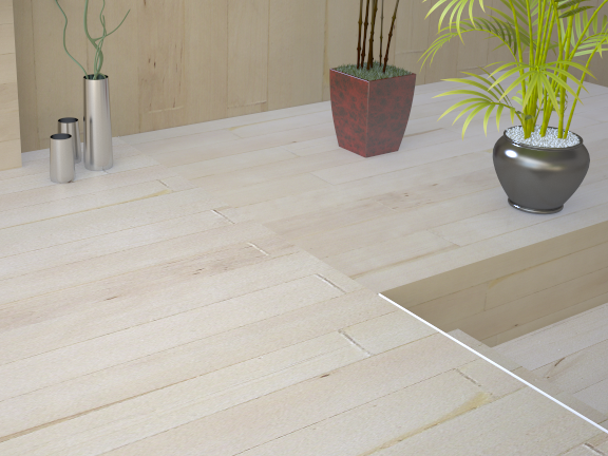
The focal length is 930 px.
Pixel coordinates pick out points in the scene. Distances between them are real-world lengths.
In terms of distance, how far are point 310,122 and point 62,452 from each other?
2.00 m

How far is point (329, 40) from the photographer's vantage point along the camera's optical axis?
3582 mm

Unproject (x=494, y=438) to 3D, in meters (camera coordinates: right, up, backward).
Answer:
(0.33, -0.36, -1.70)

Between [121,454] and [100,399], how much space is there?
17 centimetres

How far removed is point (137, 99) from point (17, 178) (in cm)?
58

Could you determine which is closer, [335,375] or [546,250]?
[335,375]

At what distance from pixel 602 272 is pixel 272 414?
4.39 ft

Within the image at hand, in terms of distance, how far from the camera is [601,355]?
2503 mm

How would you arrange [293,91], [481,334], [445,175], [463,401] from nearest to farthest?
[463,401] < [481,334] < [445,175] < [293,91]

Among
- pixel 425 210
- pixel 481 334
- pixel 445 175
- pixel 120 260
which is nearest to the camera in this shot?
pixel 120 260

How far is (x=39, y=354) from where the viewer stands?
1869mm

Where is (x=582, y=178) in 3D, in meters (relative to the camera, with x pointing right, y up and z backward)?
(0.75, 0.14, -2.60)

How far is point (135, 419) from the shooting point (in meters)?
1.69

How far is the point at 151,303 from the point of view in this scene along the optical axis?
208 centimetres

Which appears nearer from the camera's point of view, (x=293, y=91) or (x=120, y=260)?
(x=120, y=260)

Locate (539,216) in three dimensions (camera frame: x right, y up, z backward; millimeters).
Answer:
(647, 35, -2643)

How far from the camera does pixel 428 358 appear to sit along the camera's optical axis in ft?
6.33

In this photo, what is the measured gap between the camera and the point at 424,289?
2275 mm

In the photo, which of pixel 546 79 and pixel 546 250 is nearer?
pixel 546 79

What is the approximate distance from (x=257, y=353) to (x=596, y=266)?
1.19 meters

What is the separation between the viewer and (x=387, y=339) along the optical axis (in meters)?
1.99

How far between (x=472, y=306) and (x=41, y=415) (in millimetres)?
1151

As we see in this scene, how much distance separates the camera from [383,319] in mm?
2068
